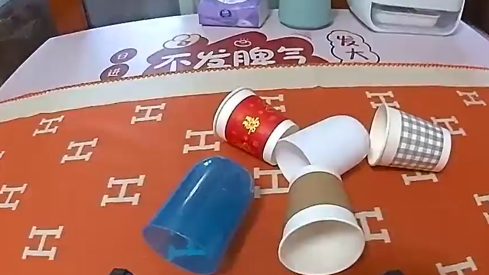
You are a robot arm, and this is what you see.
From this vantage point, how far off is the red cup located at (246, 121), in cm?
38.2 cm

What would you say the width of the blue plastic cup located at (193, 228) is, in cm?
6.8 cm

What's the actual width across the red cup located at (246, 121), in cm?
8.0 cm

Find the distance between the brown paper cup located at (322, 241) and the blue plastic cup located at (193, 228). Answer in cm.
11.4 cm

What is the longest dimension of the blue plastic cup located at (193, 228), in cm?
11.6 cm

